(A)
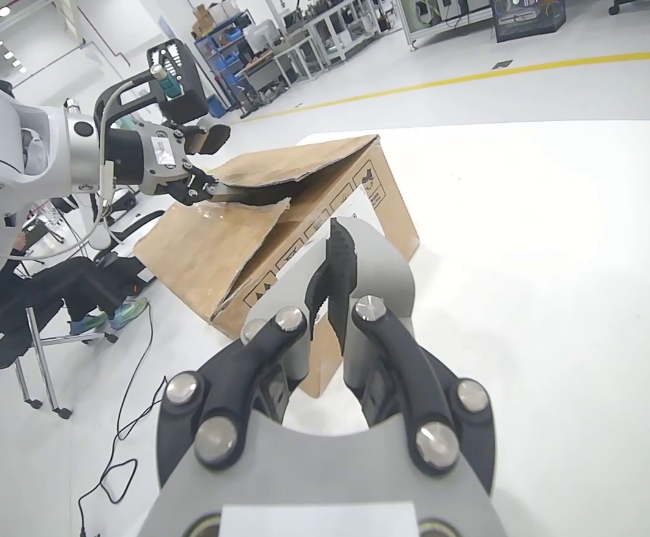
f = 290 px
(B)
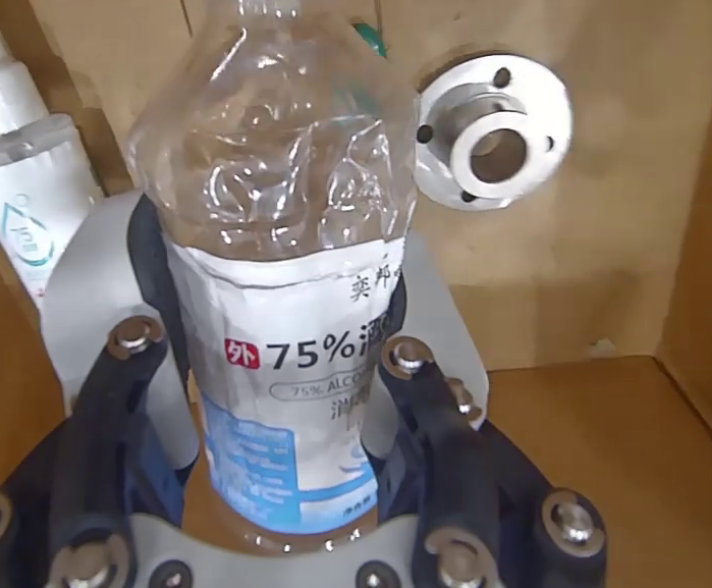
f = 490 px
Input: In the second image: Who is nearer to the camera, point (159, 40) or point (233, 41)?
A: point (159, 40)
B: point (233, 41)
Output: B
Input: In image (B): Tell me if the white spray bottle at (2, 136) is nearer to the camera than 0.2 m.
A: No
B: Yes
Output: B
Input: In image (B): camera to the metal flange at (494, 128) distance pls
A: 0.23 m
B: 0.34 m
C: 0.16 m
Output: C
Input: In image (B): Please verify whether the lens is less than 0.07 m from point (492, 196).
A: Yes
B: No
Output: B
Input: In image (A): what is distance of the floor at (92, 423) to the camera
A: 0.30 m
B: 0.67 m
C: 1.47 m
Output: C
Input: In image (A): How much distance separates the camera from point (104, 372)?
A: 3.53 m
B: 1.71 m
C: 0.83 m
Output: B
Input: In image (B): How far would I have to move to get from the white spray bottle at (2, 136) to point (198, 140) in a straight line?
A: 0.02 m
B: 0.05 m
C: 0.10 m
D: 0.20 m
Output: C
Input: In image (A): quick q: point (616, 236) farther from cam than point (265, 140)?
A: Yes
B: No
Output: B
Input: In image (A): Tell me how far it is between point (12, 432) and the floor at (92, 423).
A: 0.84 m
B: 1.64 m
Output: A
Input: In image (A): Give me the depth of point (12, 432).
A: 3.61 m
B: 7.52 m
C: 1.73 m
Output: C
